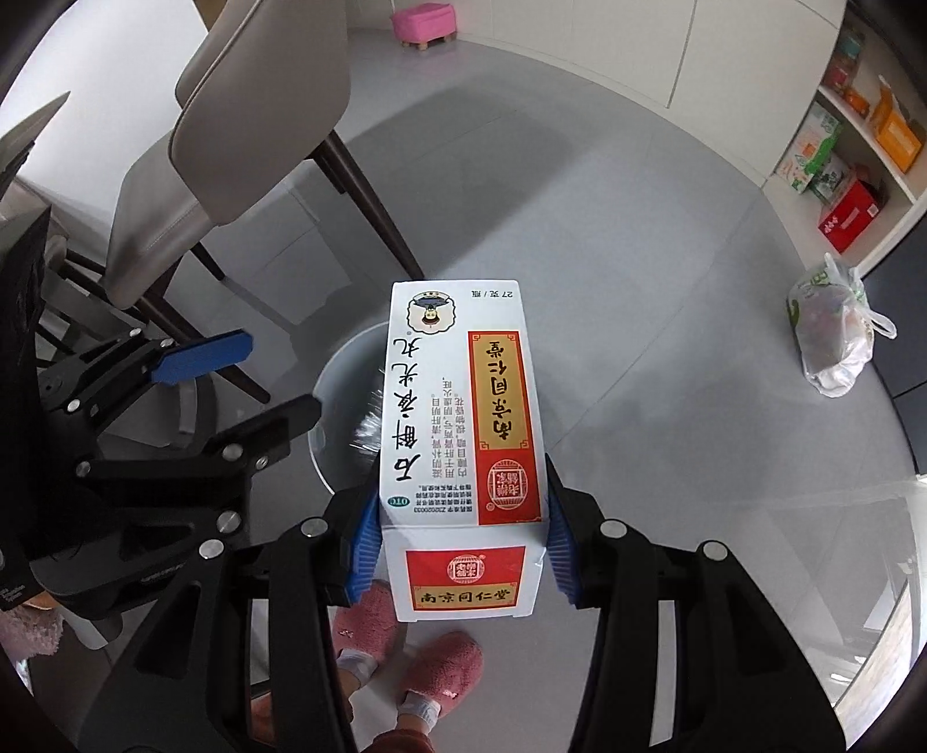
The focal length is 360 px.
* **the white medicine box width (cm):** 4.6
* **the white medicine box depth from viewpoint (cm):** 10.3
